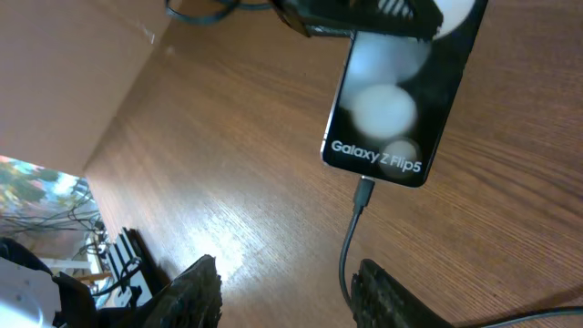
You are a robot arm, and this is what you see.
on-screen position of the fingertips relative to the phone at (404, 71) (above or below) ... Below.
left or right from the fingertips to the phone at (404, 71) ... Right.
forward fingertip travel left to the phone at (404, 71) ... 12.4 cm.
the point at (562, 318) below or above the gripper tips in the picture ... Below.
